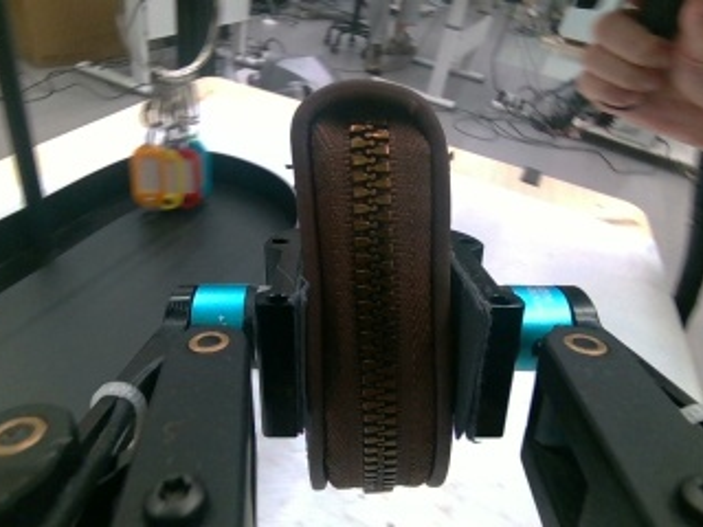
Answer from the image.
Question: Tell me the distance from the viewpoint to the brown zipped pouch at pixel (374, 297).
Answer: 4 inches

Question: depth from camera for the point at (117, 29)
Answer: 88 inches

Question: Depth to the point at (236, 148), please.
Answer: 18 inches

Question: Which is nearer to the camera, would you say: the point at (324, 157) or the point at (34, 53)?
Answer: the point at (324, 157)

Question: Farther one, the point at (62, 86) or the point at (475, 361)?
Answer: the point at (62, 86)

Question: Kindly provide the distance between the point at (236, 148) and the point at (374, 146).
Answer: 16 inches

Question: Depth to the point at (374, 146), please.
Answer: 3 inches

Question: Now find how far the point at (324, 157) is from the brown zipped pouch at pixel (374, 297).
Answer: 1 inch

